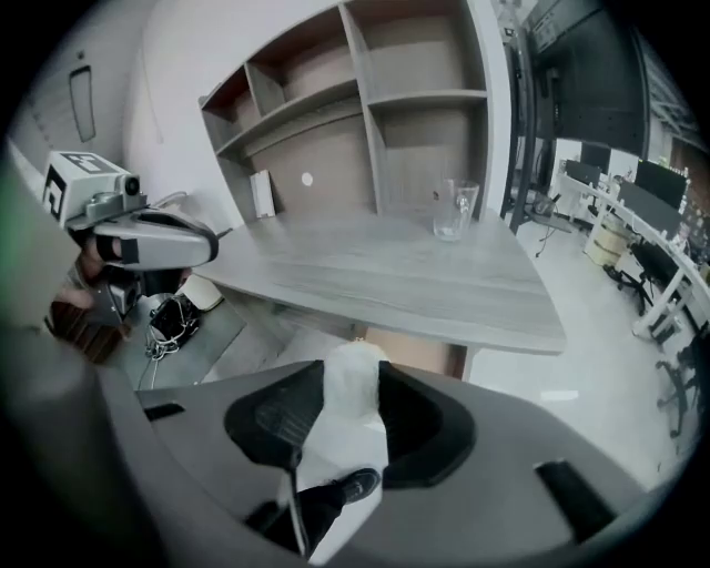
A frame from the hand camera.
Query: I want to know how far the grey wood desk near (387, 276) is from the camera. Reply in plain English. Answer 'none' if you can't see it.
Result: Approximately 10.0 inches.
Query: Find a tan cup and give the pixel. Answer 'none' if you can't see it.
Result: none
